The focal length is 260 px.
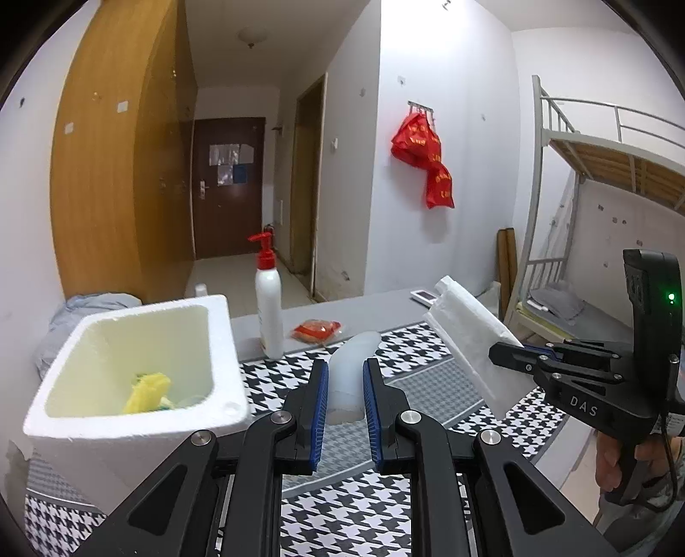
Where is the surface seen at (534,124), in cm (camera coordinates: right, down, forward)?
(173.8, -159.1, 153.8)

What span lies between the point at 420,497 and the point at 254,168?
3975 millimetres

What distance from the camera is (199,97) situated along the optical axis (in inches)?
96.88

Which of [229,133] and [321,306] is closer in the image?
[321,306]

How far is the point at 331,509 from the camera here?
0.197 m

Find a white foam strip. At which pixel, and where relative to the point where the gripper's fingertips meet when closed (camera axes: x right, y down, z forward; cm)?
[350, 377], offset (0.3, 0.2, -1.1)

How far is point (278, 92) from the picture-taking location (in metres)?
2.912

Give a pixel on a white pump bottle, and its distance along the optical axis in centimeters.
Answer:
(269, 313), 38.1 centimeters

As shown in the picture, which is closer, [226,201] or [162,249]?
[162,249]

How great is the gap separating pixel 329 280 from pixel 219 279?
1455mm

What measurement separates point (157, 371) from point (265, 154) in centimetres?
383.4

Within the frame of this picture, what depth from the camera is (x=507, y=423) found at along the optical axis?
29.4 cm

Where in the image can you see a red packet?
[317,331]

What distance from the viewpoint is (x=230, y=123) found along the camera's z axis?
112.23 inches

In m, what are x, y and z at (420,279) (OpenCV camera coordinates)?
(0.523, -0.129, 1.771)

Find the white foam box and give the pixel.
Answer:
(141, 411)

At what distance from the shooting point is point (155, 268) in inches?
53.70

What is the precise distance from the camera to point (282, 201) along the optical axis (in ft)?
10.201

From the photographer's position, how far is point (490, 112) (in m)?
1.484

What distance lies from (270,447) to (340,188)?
182.8 cm

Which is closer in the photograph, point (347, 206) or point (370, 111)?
point (370, 111)
